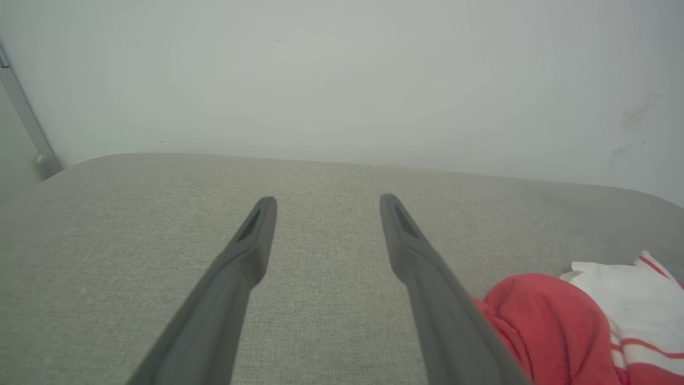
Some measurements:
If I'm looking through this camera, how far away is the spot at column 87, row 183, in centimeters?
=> 32.9 cm from the camera.
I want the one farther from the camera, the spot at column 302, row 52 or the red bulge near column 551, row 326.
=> The spot at column 302, row 52 sits farther back.
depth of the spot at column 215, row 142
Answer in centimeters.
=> Somewhere near 59.2 cm.
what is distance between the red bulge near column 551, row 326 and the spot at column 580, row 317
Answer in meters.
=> Best guess: 0.016 m.
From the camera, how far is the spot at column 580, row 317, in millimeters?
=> Somewhere near 140 mm.
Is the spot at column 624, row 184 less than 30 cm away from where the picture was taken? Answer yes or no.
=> No.
